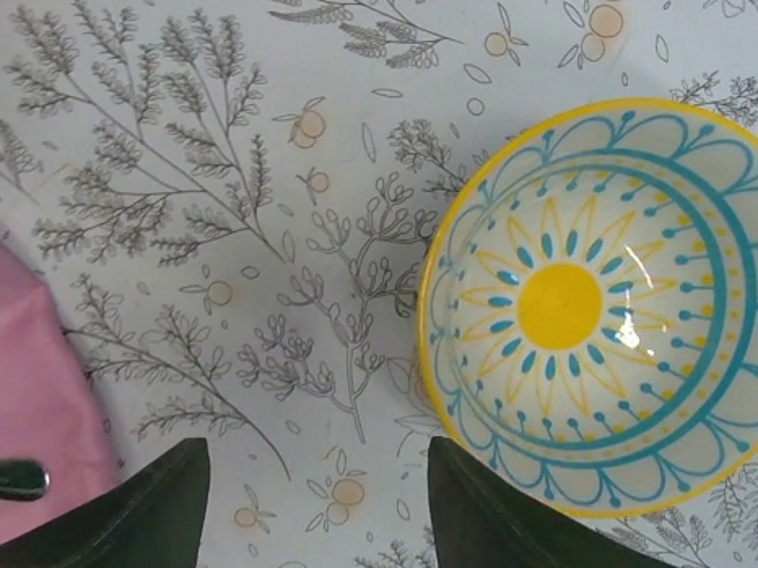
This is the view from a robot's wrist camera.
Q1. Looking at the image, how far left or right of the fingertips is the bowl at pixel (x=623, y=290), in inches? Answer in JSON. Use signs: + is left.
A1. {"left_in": -4}

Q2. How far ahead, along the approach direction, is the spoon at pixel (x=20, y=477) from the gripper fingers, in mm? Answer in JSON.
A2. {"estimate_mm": 41}

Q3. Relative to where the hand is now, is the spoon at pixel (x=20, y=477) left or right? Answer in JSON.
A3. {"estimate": "left"}

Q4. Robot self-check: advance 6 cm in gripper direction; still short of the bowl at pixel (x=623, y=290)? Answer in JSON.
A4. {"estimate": true}

